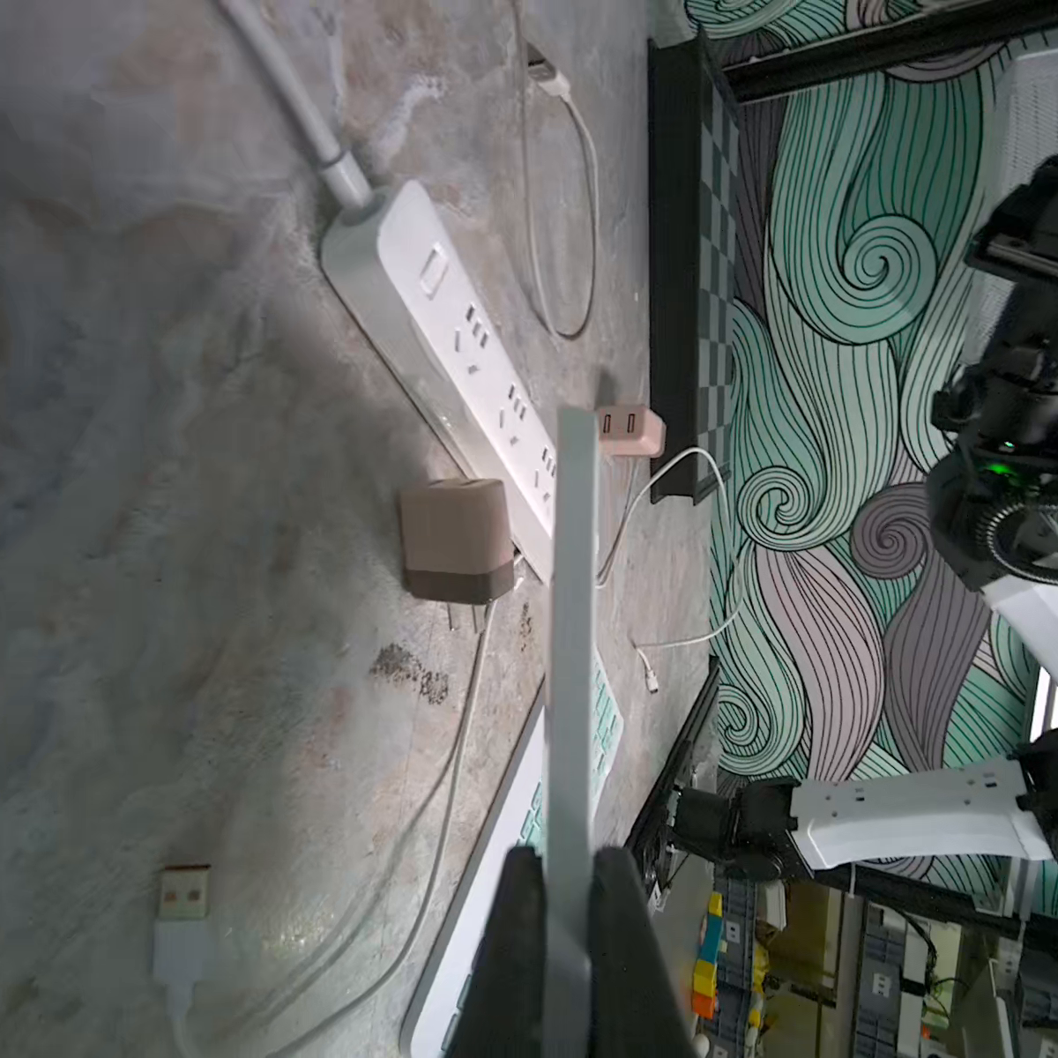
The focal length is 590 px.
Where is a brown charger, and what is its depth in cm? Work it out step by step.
Pixel: (457, 540)
Endpoints: (452, 479), (462, 604)
Size in pixels = sqrt((462 - 452)^2 + (604 - 479)^2) = 125 px
Actual size ≈ 4.7 cm
Distance = focal length * actual size / size in pixels = 590 * 4.7 / 125 = 22.2 cm
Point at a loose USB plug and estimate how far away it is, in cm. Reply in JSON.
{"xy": [185, 893], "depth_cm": 16.9}
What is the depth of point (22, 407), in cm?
13.1
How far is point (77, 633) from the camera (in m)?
0.143
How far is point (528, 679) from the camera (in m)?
0.352
